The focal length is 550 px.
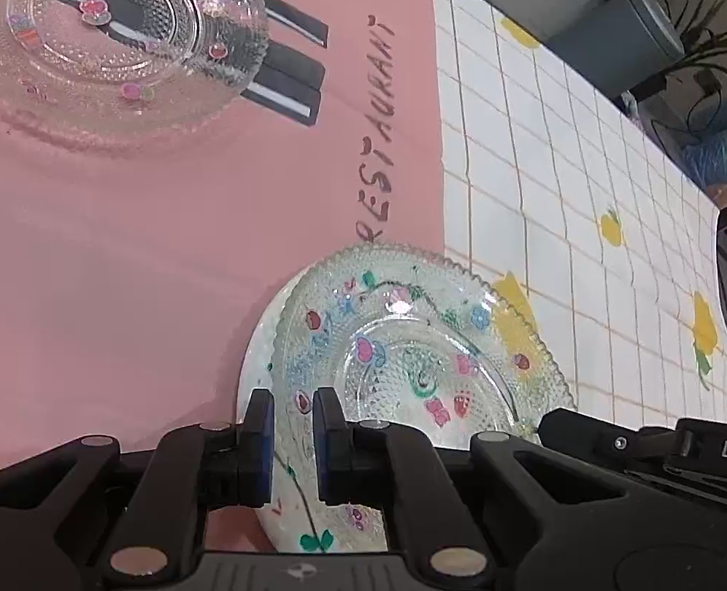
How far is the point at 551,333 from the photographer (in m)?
0.319

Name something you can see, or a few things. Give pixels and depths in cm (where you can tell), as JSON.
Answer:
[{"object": "pink placemat", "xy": [43, 238], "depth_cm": 16.0}, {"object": "white plate", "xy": [258, 370], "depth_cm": 18.0}, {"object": "clear glass plate", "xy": [415, 362]}]

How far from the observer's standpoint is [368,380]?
20.1 centimetres

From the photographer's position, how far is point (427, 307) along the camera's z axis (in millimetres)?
225

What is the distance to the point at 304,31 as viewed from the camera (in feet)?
0.882

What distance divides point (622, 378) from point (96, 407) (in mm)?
343

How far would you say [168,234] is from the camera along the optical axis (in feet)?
0.624

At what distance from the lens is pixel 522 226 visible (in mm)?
333

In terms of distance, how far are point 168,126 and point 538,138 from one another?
0.287 metres

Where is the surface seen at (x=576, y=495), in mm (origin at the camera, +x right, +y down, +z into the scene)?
(37, 34, 84)

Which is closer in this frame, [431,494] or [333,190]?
[431,494]

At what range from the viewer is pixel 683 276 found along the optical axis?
0.505 metres

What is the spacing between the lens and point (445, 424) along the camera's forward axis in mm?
215

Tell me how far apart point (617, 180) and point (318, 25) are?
328 millimetres

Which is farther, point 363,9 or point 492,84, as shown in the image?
point 492,84

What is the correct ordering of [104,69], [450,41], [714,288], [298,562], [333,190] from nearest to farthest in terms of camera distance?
1. [298,562]
2. [104,69]
3. [333,190]
4. [450,41]
5. [714,288]

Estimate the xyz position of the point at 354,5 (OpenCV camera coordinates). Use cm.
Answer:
(-0.2, -18.0, 30.6)

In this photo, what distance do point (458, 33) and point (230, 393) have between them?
0.319 metres
